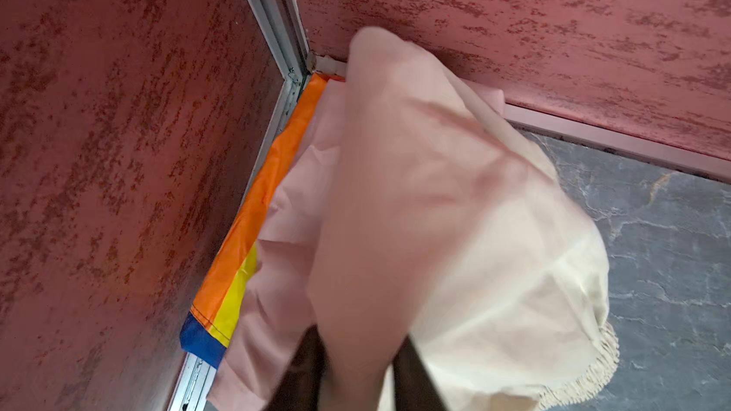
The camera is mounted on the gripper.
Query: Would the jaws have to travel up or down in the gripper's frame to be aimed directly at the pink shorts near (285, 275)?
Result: down
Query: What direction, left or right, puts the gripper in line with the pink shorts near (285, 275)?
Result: left
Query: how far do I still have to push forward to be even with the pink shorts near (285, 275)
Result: 4.6 in
